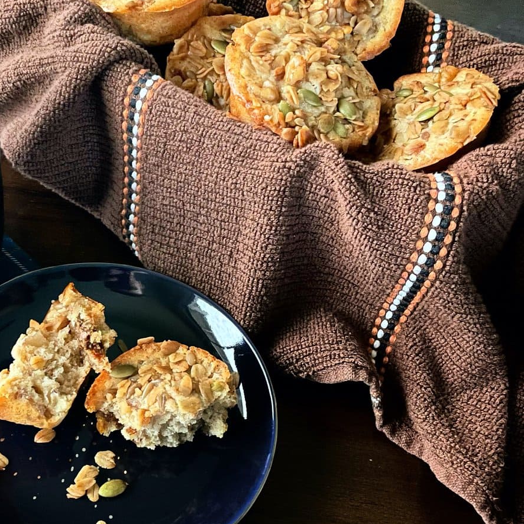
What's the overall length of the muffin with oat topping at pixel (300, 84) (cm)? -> Approximately 7.9 centimeters
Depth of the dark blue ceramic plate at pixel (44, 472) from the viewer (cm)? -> Approximately 48.4 centimeters
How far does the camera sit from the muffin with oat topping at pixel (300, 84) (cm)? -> Approximately 53.5 centimeters
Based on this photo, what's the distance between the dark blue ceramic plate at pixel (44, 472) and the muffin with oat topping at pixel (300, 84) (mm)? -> Approximately 214 millimeters
